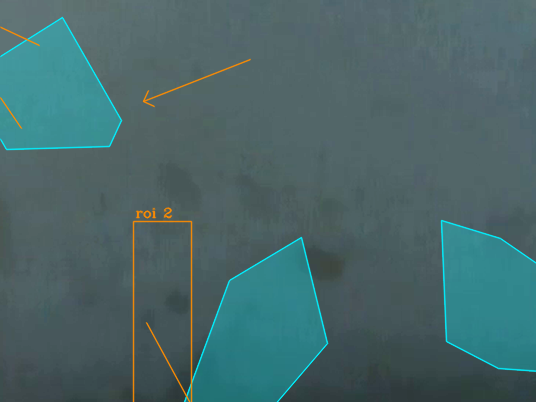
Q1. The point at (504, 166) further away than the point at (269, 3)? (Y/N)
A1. N

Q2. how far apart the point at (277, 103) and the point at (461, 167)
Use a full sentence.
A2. Measured in 3D, the distance from the point at (277, 103) to the point at (461, 167) is 89 millimetres.

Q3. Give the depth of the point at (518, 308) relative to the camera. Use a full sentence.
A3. Relative to the camera, the point at (518, 308) sits at a depth of 356 millimetres.

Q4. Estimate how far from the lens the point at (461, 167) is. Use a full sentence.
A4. The point at (461, 167) has a depth from the camera of 391 millimetres.

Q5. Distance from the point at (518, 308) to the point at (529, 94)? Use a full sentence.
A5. The straight-line distance between the point at (529, 94) and the point at (518, 308) is 105 millimetres.

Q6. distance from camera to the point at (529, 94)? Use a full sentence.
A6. The point at (529, 94) is at a depth of 408 millimetres.

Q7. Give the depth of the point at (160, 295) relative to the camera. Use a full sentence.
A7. The point at (160, 295) has a depth from the camera of 373 millimetres.

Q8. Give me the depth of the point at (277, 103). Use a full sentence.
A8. In camera coordinates, the point at (277, 103) has a depth of 419 millimetres.

